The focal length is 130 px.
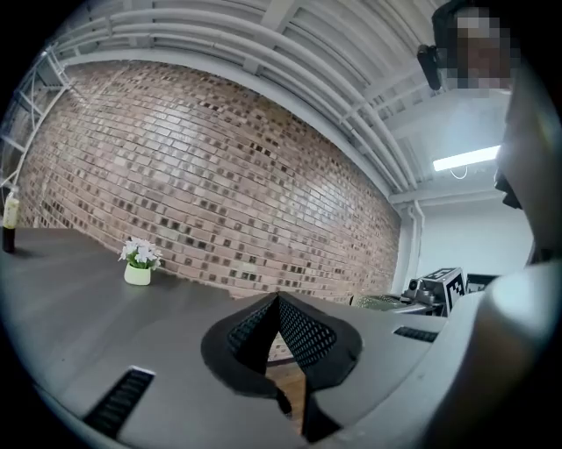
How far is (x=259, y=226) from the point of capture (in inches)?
35.53

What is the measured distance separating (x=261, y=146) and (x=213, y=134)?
35.9 cm

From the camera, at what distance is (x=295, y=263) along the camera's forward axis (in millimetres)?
1026

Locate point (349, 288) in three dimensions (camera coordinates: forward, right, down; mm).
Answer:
(1372, 800, 769)

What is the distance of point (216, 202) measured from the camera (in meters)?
0.778

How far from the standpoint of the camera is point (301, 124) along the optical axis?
1.135 m

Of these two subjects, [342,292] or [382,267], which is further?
[382,267]

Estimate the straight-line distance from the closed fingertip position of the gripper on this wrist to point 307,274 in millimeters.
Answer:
1067

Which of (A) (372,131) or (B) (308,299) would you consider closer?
(B) (308,299)

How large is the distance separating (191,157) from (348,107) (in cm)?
143.2

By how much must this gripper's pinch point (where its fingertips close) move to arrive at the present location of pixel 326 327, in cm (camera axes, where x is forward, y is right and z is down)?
(-5.7, 1.3, -0.3)

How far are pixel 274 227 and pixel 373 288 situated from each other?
1902 millimetres

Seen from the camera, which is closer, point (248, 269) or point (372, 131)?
point (248, 269)

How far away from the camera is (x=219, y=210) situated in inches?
30.86

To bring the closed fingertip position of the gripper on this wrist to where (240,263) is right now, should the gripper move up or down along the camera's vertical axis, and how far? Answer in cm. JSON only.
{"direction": "down", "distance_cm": 21.4}

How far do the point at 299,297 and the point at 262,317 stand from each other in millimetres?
34

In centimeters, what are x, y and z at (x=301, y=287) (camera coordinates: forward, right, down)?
(104.8, 16.6, 54.4)

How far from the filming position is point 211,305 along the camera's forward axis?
530 mm

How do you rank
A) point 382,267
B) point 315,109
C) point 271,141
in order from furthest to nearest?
point 382,267, point 315,109, point 271,141

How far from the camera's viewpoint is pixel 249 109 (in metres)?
0.895

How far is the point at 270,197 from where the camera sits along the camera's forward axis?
0.952 meters

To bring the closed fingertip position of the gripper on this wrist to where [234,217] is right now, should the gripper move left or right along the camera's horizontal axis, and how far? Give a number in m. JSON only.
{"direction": "left", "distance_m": 0.312}

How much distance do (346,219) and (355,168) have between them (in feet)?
2.369

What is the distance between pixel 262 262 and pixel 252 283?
165mm

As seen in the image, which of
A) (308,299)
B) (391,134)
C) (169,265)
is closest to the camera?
(308,299)

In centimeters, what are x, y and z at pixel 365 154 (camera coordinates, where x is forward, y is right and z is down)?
(169.3, 127.6, -104.5)

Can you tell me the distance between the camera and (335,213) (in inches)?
49.71
